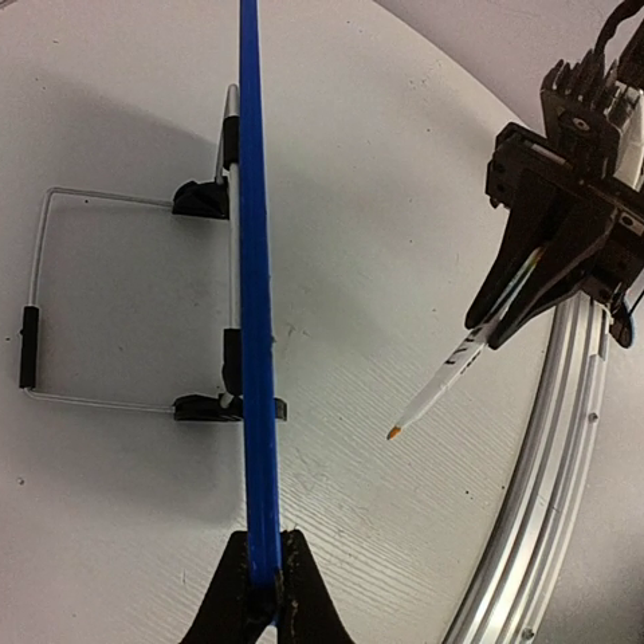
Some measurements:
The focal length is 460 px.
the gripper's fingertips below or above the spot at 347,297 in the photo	below
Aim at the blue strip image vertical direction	up
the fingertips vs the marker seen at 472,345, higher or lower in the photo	lower
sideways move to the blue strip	3 millimetres to the left
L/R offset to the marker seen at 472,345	92 millimetres to the right
